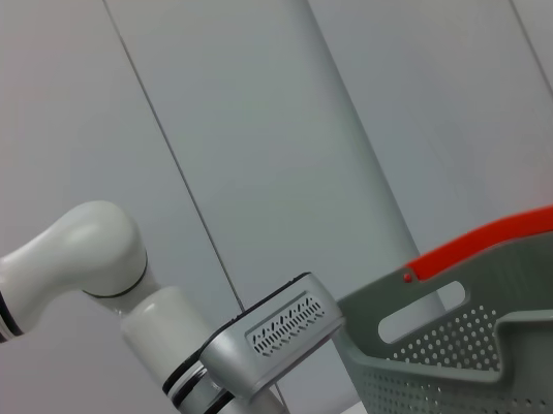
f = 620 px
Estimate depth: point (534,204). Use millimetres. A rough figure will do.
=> About 711 mm from the camera.
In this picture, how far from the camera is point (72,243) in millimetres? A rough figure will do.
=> Close to 459 mm.
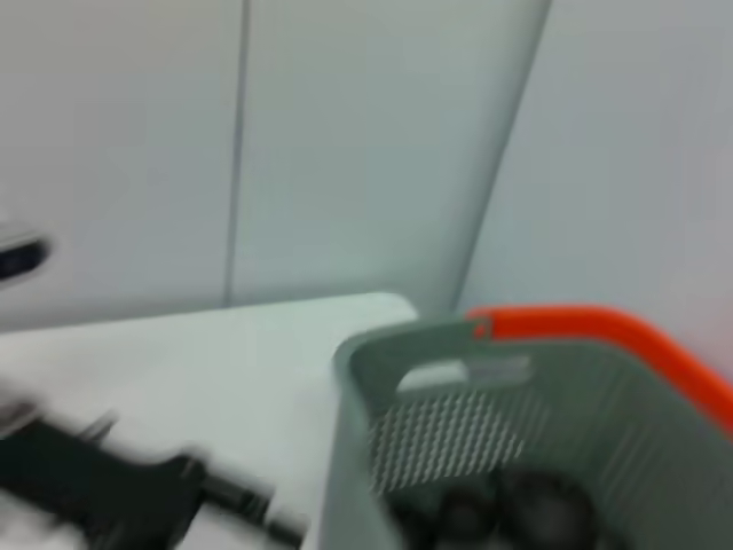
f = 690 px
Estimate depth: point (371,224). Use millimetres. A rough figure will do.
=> About 787 mm from the camera.
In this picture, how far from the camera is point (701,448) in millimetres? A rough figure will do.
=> Close to 466 mm.
